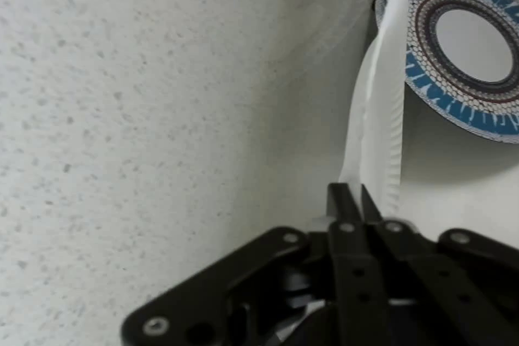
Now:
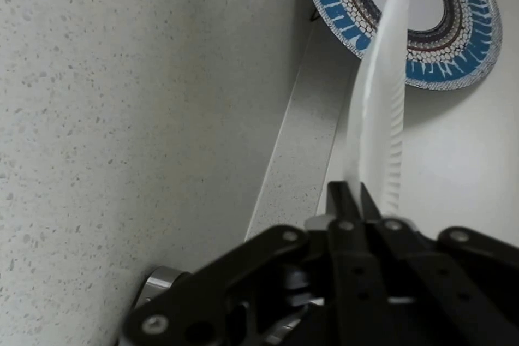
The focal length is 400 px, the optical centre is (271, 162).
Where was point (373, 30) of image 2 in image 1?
[443, 79]
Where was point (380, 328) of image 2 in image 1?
on the gripper
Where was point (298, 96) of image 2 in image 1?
hidden
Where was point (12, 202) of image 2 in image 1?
[144, 261]
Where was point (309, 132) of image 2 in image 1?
hidden
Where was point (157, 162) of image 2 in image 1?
[252, 213]
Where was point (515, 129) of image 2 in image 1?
out of view
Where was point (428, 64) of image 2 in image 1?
[499, 115]
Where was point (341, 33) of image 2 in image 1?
[413, 82]
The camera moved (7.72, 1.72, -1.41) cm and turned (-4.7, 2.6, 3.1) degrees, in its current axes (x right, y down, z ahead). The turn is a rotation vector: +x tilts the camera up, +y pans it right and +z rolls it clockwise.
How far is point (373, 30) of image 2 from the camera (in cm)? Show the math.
Same point in image 1: (443, 79)
Lens distortion: small
With the camera's turn undone = (443, 79) rotated by (4.7, -2.6, -3.1) degrees = (420, 37)
Parallax in x = 420 − 373 = 47 px
Pixels from centre = 420 − 271 = 149 px
Depth = (focal length × move right − pixels from centre × move ahead) / parallax = (400 × 7.72 − 149 × (-1.41)) / 47 = (3088 − (-210.09)) / 47 = 3298.09 / 47 = 70.2 cm
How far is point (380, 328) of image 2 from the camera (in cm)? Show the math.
Same point in image 1: it moves with the camera, so can't triangulate
Depth ≈ 7.5 cm
